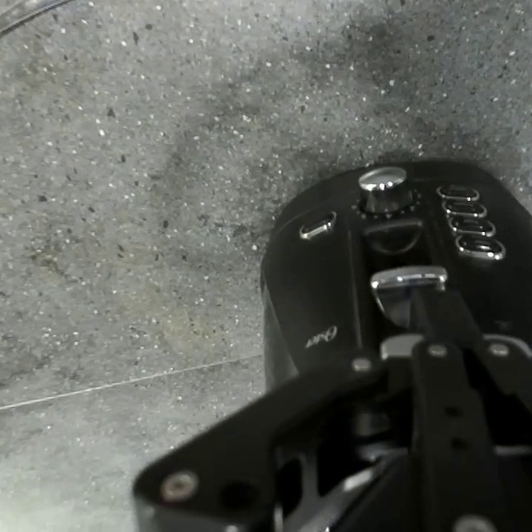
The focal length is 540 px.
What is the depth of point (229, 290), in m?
0.36
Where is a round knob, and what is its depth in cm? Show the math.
Position in the image: (386, 191)
Endpoints: (361, 194), (408, 187)
Span in the image = √((408 − 361)² + (194 − 187)²) = 48 px
Physical span ≈ 2.2 cm
Depth = focal length × physical span ÷ span in the image = 540 × 2.2 ÷ 48 = 24.8 cm
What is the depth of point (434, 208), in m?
0.26
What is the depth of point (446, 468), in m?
0.08
